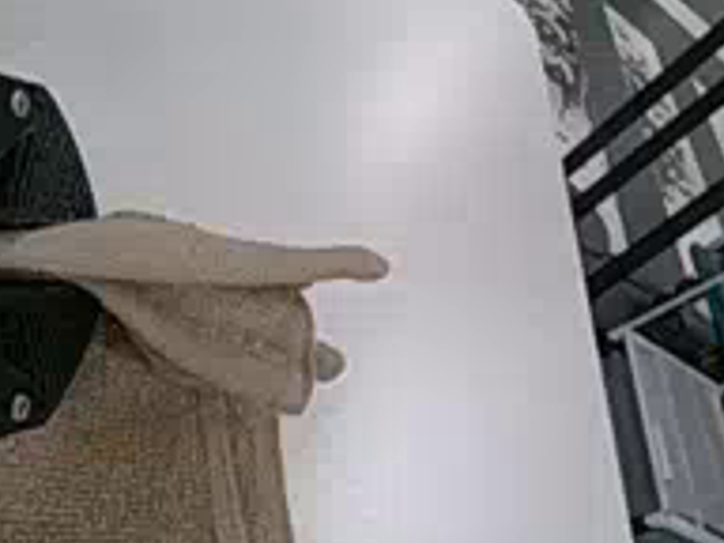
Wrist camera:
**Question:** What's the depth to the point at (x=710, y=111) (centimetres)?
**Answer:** 216.7 centimetres

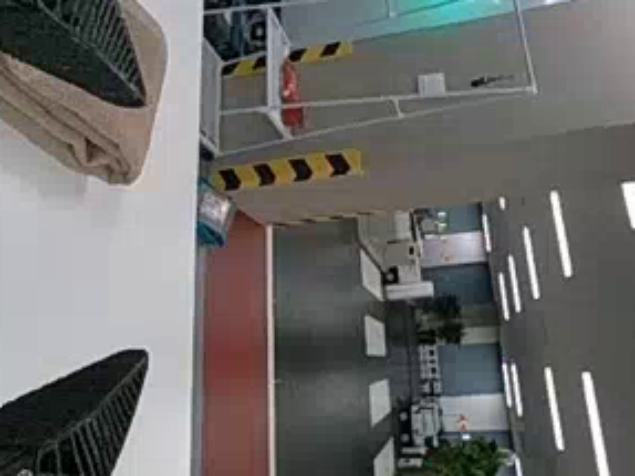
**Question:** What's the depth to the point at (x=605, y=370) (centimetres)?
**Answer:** 500.9 centimetres

